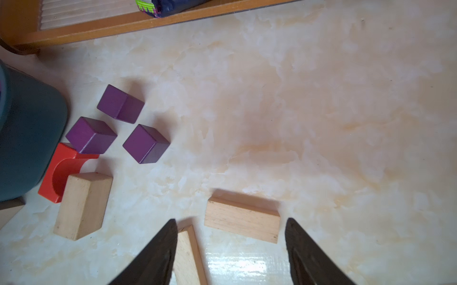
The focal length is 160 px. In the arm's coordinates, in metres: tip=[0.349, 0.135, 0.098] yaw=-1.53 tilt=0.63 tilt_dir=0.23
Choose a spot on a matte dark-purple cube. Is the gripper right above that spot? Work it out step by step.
Matte dark-purple cube: pixel (146, 144)
Going straight down, the gripper lands at: (240, 199)
Offset right in the image ~ -0.096 m
Offset up in the image ~ 0.053 m
Image right, in the arm's axes = (cos(yaw), sin(yaw)) = (cos(-1.53), sin(-1.53)) = (0.041, -0.999)
Image up, in the arm's axes = (-sin(yaw), cos(yaw)) = (0.999, 0.041)
Move = offset right * image right + offset up * image up = -0.096 * (0.041, -0.999) + 0.053 * (0.999, 0.041) = (0.049, 0.098) m
New position = tip + move = (0.349, 0.135) + (0.049, 0.098) = (0.398, 0.233) m
Distance to move = sqrt(0.049**2 + 0.098**2) = 0.110 m
Lined up (within 0.02 m)? 0.110 >= 0.02, so no
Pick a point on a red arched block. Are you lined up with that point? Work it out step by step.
Red arched block: pixel (67, 161)
Going straight down, the gripper lands at: (240, 199)
Offset right in the image ~ -0.198 m
Offset up in the image ~ 0.036 m
Image right, in the arm's axes = (cos(yaw), sin(yaw)) = (cos(-1.53), sin(-1.53)) = (0.041, -0.999)
Image up, in the arm's axes = (-sin(yaw), cos(yaw)) = (0.999, 0.041)
Move = offset right * image right + offset up * image up = -0.198 * (0.041, -0.999) + 0.036 * (0.999, 0.041) = (0.028, 0.199) m
New position = tip + move = (0.349, 0.135) + (0.028, 0.199) = (0.377, 0.334) m
Distance to move = sqrt(0.028**2 + 0.199**2) = 0.201 m
Lined up (within 0.02 m)? 0.201 >= 0.02, so no
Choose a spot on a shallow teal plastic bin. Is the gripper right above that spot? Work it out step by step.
Shallow teal plastic bin: pixel (40, 129)
Going straight down, the gripper lands at: (240, 199)
Offset right in the image ~ -0.227 m
Offset up in the image ~ 0.070 m
Image right, in the arm's axes = (cos(yaw), sin(yaw)) = (cos(-1.53), sin(-1.53)) = (0.041, -0.999)
Image up, in the arm's axes = (-sin(yaw), cos(yaw)) = (0.999, 0.041)
Move = offset right * image right + offset up * image up = -0.227 * (0.041, -0.999) + 0.070 * (0.999, 0.041) = (0.061, 0.230) m
New position = tip + move = (0.349, 0.135) + (0.061, 0.230) = (0.410, 0.365) m
Distance to move = sqrt(0.061**2 + 0.230**2) = 0.238 m
Lined up (within 0.02 m)? 0.238 >= 0.02, so no
